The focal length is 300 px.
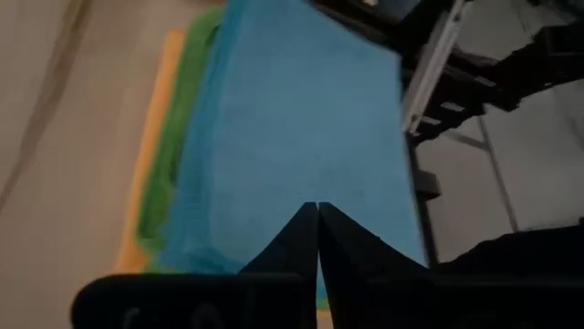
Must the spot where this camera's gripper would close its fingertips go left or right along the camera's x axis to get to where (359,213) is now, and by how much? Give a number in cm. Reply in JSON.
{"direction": "right", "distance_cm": 2.7}

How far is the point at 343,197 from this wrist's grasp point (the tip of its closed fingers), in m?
0.06

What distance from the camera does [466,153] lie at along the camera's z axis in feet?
6.66

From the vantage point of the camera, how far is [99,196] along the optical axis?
186mm

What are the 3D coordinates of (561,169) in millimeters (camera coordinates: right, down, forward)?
(2400, 16, 2625)

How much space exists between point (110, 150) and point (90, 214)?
4.5 centimetres

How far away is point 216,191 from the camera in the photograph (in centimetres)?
14.2

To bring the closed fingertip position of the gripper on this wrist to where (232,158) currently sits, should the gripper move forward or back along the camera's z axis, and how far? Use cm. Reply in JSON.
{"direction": "forward", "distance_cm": 4.4}

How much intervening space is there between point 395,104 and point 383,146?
42mm

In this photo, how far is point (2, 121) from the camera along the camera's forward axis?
0.581 feet

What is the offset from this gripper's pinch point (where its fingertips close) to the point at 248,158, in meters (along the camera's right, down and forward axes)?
(-0.034, -0.024, 0.047)

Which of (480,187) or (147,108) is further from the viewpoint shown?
(480,187)

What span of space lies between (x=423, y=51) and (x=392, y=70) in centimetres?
17.3

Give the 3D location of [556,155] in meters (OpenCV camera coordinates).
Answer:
(2.402, -0.110, 2.682)

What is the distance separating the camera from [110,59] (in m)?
0.22

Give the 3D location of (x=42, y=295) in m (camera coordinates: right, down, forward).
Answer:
(-0.135, 0.069, 0.157)

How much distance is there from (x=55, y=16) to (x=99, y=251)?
0.577 feet

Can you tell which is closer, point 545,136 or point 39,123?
point 39,123

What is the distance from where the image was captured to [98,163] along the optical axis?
0.19 meters

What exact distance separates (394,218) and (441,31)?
0.26 meters

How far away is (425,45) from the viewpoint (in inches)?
14.25

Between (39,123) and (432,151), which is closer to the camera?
(39,123)

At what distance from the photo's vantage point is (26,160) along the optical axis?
0.17m

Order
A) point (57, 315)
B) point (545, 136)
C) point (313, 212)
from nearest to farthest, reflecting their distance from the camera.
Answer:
point (313, 212) → point (57, 315) → point (545, 136)

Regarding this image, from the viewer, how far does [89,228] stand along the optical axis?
0.583 ft

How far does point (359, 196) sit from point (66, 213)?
0.18 metres

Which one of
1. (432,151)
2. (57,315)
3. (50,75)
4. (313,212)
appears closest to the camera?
(313,212)
